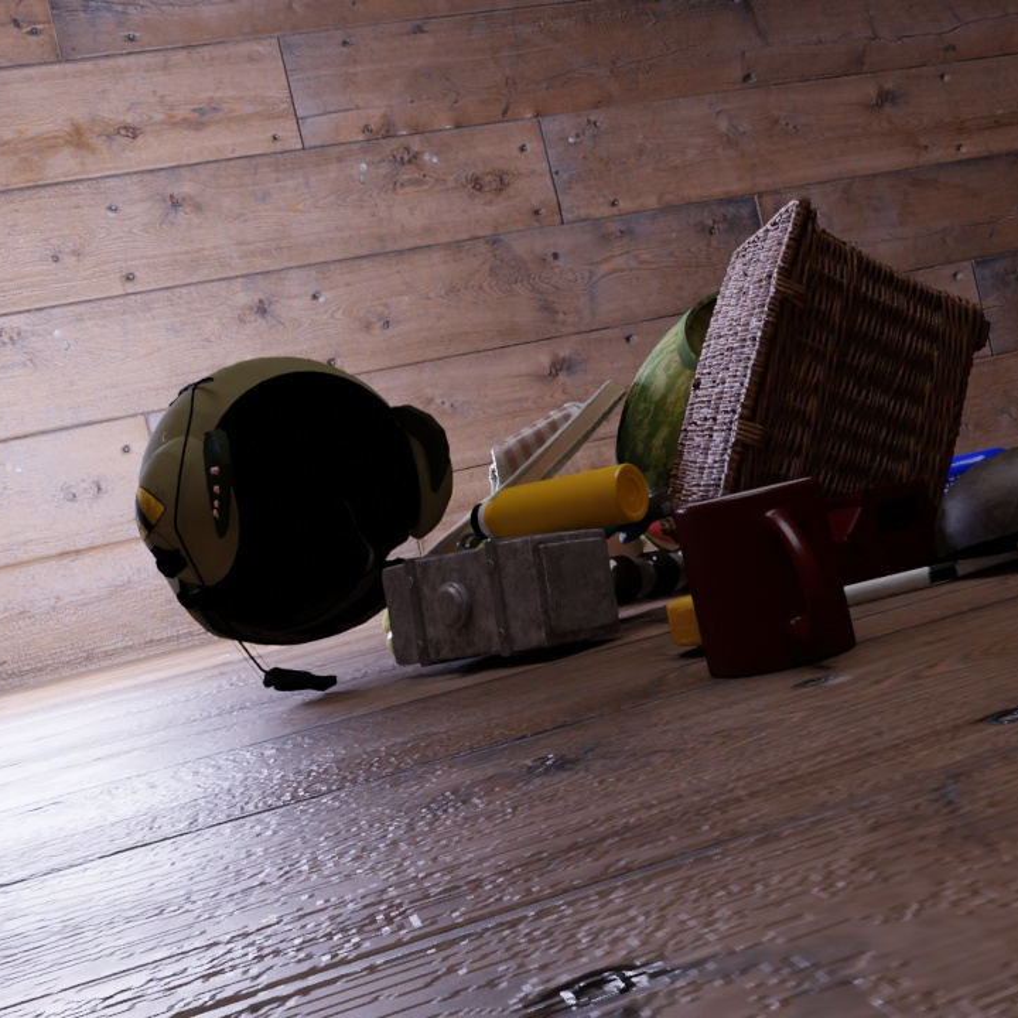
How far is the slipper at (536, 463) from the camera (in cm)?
114.2
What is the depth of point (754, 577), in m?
0.580
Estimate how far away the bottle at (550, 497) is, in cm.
96.9
